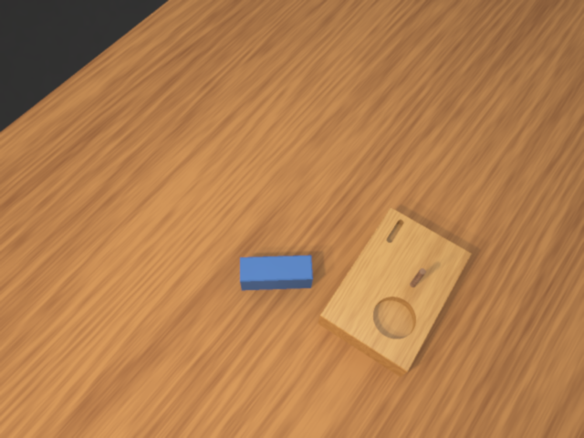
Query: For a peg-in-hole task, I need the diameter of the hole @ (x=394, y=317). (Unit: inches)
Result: 1.2 in
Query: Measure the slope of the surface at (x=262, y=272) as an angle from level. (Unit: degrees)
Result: 0°
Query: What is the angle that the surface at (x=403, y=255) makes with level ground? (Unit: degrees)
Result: 0°
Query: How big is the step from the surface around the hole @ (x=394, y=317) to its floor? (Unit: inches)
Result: 0.4 in
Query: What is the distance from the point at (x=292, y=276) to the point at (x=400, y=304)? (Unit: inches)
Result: 3.2 in
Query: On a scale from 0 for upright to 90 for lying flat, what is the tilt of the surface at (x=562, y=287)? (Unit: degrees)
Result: 90°
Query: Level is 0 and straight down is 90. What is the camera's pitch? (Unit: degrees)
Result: 64°
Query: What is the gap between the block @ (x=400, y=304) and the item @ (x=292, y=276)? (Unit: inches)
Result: 0.7 in
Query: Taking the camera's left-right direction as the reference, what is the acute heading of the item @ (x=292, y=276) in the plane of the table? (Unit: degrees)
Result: 3°
